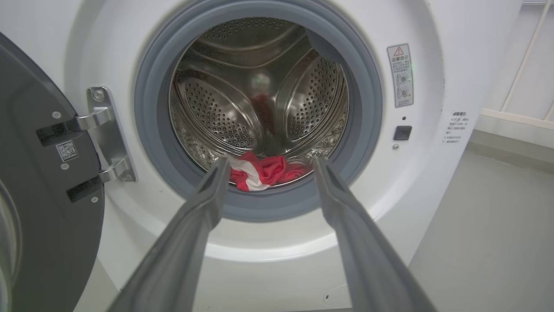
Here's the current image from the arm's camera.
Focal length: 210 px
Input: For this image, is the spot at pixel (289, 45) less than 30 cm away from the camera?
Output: Nope.
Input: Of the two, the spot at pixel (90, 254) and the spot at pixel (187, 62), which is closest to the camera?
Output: The spot at pixel (90, 254).
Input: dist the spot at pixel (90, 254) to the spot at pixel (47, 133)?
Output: 17.0 cm.
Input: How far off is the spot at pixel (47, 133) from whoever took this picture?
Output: 21.7 cm.
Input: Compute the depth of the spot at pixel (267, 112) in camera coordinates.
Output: 69.0 cm.
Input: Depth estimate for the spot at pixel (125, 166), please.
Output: 31.2 cm.
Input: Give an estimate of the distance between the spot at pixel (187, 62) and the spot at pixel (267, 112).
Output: 27.3 cm.
